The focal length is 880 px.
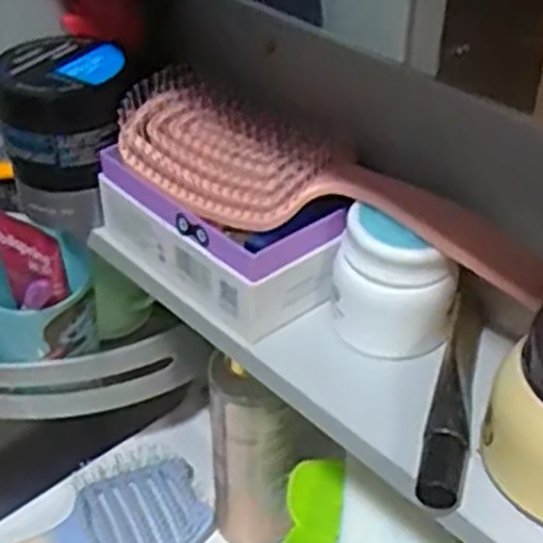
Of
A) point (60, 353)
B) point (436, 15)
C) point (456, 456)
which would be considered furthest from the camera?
point (436, 15)

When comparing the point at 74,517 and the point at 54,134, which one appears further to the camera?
the point at 74,517

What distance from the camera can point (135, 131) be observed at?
44.2 cm

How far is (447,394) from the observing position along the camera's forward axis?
362mm

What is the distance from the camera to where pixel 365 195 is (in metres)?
0.393

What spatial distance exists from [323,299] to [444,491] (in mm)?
126

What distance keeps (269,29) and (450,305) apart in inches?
6.75

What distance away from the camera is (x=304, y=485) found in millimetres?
503

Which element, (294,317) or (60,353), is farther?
(60,353)

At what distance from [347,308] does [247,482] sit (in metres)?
0.220

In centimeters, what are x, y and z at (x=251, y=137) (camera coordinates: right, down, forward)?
(-1.0, -6.7, 43.9)

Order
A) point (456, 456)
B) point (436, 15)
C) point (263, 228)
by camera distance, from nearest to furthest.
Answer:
point (456, 456)
point (263, 228)
point (436, 15)

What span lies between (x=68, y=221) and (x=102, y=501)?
0.256 m

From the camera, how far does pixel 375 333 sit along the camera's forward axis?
399mm

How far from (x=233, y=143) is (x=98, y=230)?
0.317 ft

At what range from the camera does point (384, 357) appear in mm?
404

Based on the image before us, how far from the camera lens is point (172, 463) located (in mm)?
670

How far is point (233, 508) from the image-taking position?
23.50 inches

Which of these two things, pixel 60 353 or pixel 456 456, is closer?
pixel 456 456

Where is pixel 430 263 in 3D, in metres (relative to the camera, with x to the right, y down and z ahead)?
(0.068, -0.003, 0.380)

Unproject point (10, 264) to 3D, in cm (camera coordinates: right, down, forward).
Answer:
(-16.2, -0.4, 54.3)

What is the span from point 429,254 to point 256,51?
15.7 cm

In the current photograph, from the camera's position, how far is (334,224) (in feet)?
1.341
